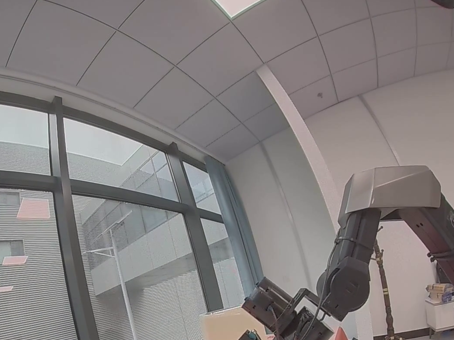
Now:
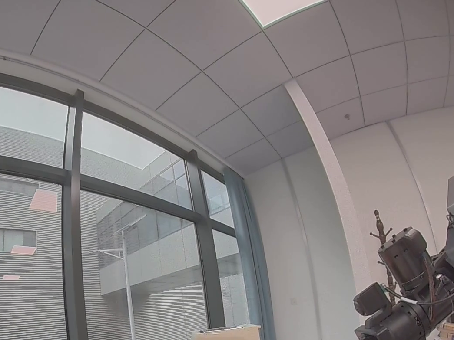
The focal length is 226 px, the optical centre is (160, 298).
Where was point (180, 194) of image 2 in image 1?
[164, 186]
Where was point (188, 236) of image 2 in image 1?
[176, 227]
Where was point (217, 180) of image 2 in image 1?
[198, 169]
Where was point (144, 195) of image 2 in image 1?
[131, 192]
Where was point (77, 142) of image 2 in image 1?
[62, 148]
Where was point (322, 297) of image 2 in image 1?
[313, 271]
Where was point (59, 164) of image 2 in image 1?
[47, 171]
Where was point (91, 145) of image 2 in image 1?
[72, 148]
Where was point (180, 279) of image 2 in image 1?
[172, 269]
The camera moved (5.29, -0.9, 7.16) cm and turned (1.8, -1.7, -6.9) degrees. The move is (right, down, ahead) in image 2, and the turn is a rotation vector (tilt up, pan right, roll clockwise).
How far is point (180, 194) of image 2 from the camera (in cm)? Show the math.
In image 1: (164, 186)
Lens distortion: too large to triangulate
Estimated depth ~ 232.8 cm
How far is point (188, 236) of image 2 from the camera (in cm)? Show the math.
In image 1: (176, 227)
Lens distortion: small
With the camera's turn undone = (176, 227) rotated by (-1.8, 1.7, 6.9) degrees = (191, 237)
Parallax in x = 191 - 188 = 3 px, too small to triangulate
Estimated depth ~ 223.1 cm
